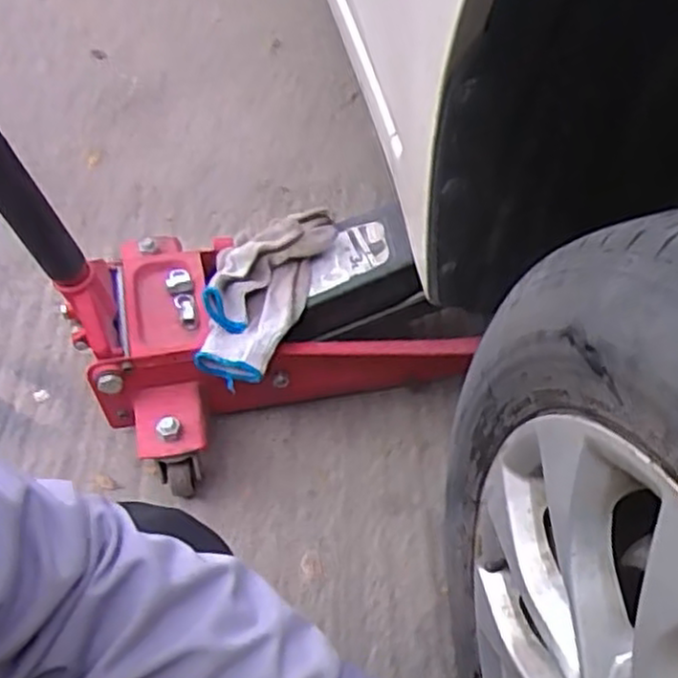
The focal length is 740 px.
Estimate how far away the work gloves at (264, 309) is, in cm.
81.4
